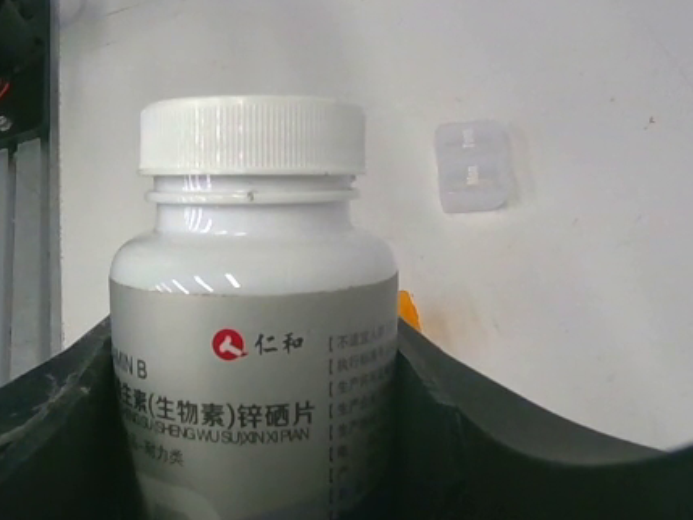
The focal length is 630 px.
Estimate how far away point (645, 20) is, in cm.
44.2
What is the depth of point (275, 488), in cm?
9.3
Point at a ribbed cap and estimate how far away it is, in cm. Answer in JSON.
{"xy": [202, 134], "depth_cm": 9.5}
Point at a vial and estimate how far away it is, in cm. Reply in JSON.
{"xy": [256, 304], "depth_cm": 9.0}
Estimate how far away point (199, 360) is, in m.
0.092
